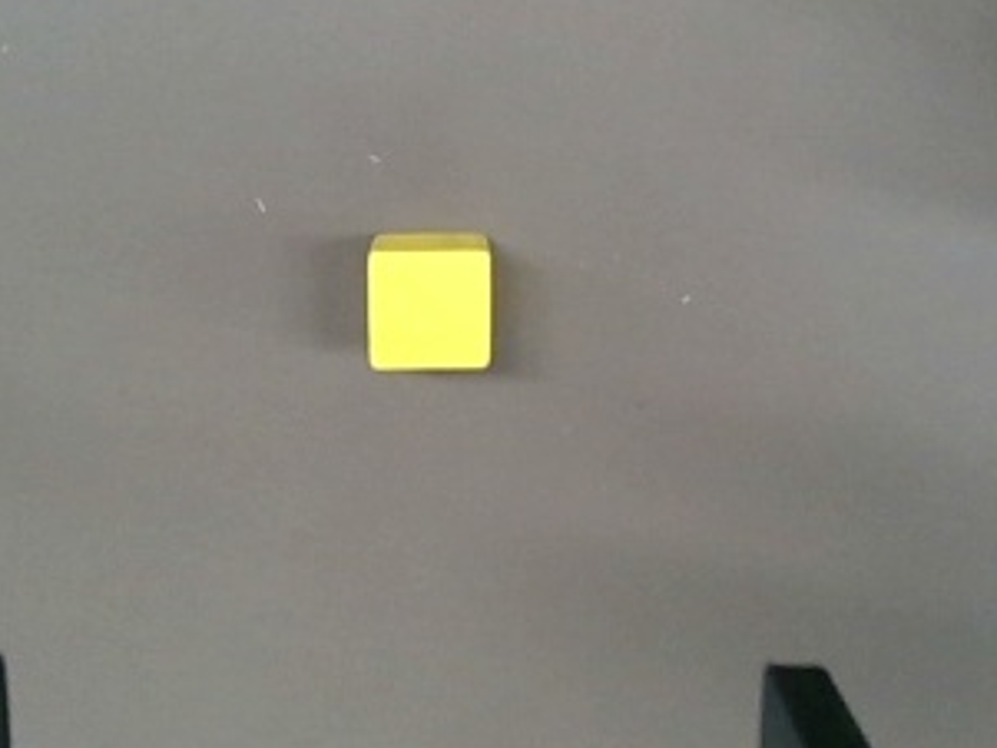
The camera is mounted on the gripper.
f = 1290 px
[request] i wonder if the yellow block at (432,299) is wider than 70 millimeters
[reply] No.
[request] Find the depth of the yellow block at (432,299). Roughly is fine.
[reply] 520 millimeters.
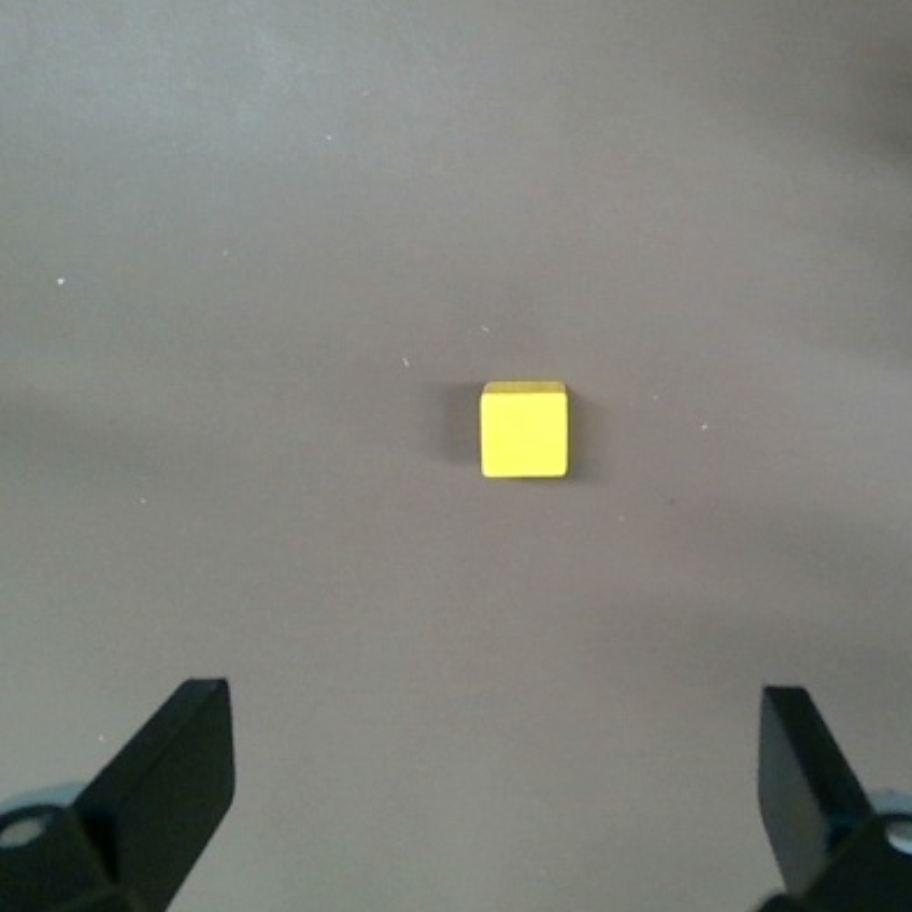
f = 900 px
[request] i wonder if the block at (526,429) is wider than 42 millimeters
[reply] Yes.
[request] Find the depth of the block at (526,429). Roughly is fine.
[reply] 520 millimeters.
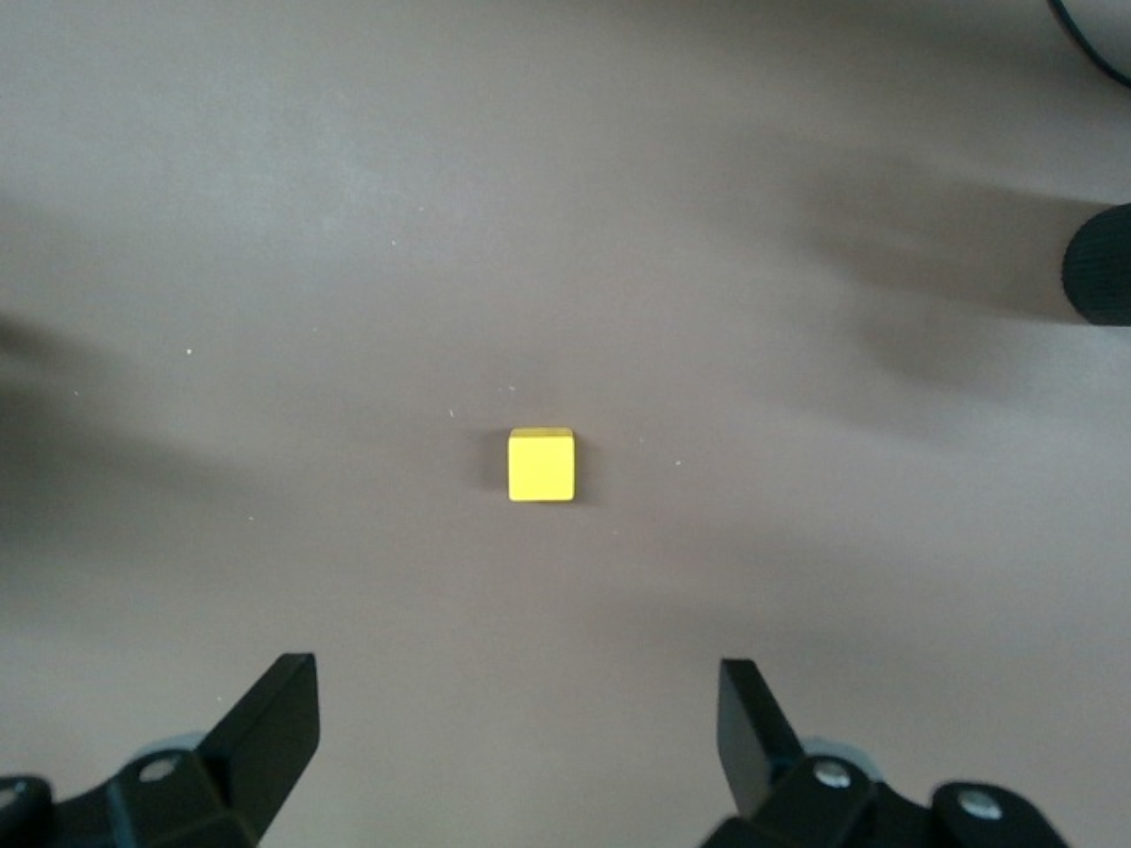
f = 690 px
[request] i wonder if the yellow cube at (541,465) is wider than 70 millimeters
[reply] No.
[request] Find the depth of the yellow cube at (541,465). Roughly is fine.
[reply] 521 millimeters.
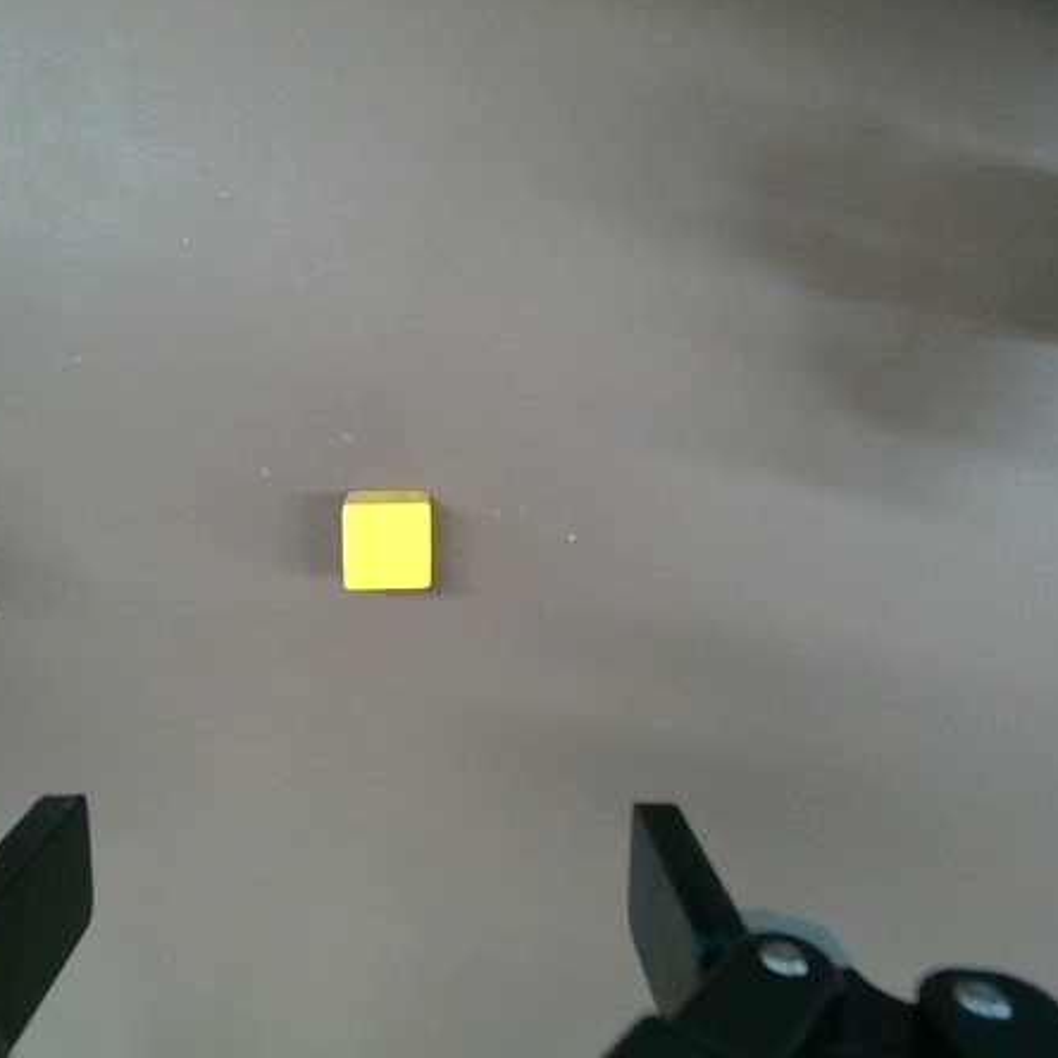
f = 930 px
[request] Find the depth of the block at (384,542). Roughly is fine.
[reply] 518 millimeters.
